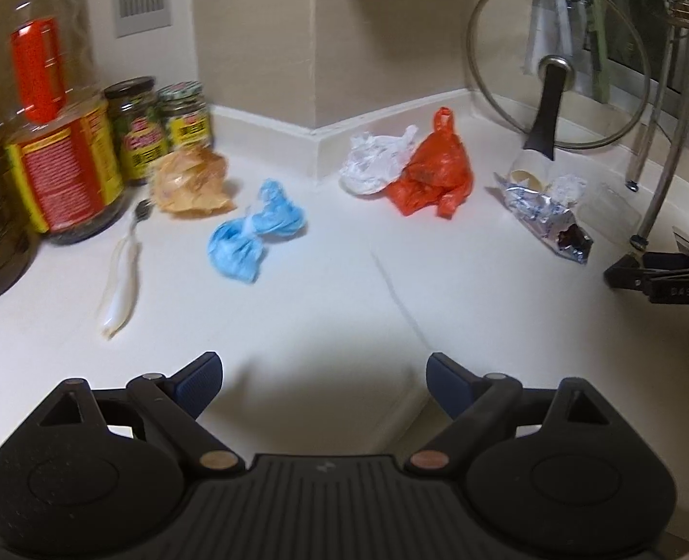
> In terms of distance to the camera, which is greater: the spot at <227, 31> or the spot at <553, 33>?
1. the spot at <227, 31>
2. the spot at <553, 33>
2
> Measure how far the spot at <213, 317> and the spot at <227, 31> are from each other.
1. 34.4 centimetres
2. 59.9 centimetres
1
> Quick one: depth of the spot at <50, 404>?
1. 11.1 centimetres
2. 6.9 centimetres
2
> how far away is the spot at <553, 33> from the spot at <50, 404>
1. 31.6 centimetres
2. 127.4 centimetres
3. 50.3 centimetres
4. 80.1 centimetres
4
